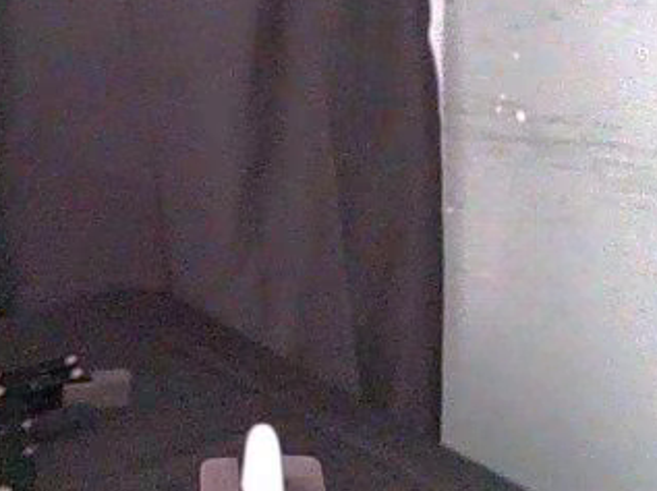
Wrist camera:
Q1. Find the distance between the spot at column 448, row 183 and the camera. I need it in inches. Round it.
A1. 37 inches

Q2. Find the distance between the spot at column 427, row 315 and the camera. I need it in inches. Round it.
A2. 38 inches

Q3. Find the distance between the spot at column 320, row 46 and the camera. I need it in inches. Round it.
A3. 34 inches

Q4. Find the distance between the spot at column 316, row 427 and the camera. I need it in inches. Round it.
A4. 24 inches

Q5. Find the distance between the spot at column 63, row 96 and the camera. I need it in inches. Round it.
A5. 31 inches

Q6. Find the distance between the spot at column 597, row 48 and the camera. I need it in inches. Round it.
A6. 30 inches

